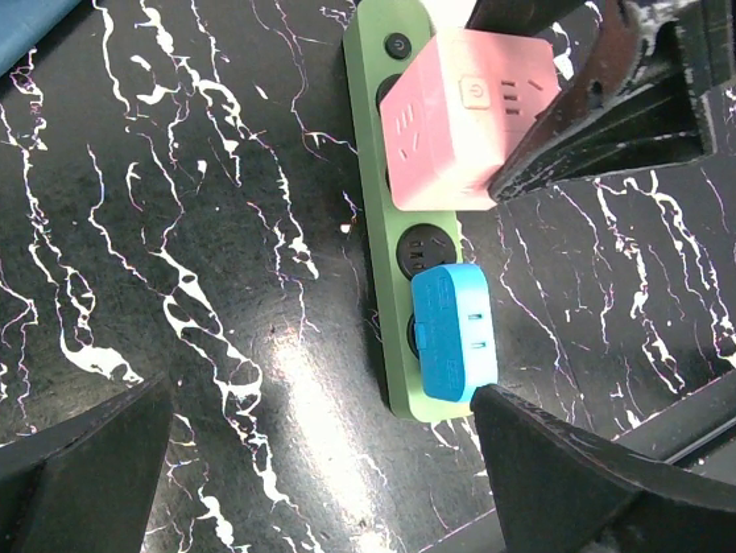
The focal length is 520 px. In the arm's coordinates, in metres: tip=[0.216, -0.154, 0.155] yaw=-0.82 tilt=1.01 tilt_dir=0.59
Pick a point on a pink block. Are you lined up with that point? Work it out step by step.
Pink block: pixel (470, 95)
Going straight down, the gripper lands at: (261, 385)
Error right in the picture ≈ 0.065 m
Error up in the picture ≈ 0.117 m
Picture right, in the arm's axes = (cos(yaw), sin(yaw)) = (cos(-0.82), sin(-0.82)) = (0.682, -0.731)
Picture up, in the arm's axes = (-sin(yaw), cos(yaw)) = (0.731, 0.682)
Move = error right × picture right + error up × picture up = 0.065 × (0.682, -0.731) + 0.117 × (0.731, 0.682) = (0.130, 0.032) m
New position = tip + move = (0.216, -0.154) + (0.130, 0.032) = (0.346, -0.122) m
Length of the move = √(0.130² + 0.032²) = 0.134 m
Lined up (within 0.02 m)? 0.134 ≥ 0.02, so no
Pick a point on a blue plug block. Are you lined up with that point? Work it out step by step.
Blue plug block: pixel (453, 313)
Going straight down, the gripper lands at: (261, 385)
Error right in the picture ≈ 0.075 m
Error up in the picture ≈ 0.034 m
Picture right, in the arm's axes = (cos(yaw), sin(yaw)) = (cos(-0.82), sin(-0.82)) = (0.682, -0.731)
Picture up, in the arm's axes = (-sin(yaw), cos(yaw)) = (0.731, 0.682)
Move = error right × picture right + error up × picture up = 0.075 × (0.682, -0.731) + 0.034 × (0.731, 0.682) = (0.076, -0.032) m
New position = tip + move = (0.216, -0.154) + (0.076, -0.032) = (0.292, -0.186) m
Length of the move = √(0.076² + (-0.032)²) = 0.082 m
Lined up (within 0.02 m)? 0.082 ≥ 0.02, so no
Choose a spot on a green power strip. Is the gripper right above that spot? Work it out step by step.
Green power strip: pixel (371, 66)
Going straight down, the gripper lands at: (261, 385)
Error right in the picture ≈ 0.053 m
Error up in the picture ≈ 0.183 m
Picture right, in the arm's axes = (cos(yaw), sin(yaw)) = (cos(-0.82), sin(-0.82)) = (0.682, -0.731)
Picture up, in the arm's axes = (-sin(yaw), cos(yaw)) = (0.731, 0.682)
Move = error right × picture right + error up × picture up = 0.053 × (0.682, -0.731) + 0.183 × (0.731, 0.682) = (0.170, 0.086) m
New position = tip + move = (0.216, -0.154) + (0.170, 0.086) = (0.386, -0.068) m
Length of the move = √(0.170² + 0.086²) = 0.191 m
Lined up (within 0.02 m)? 0.191 ≥ 0.02, so no
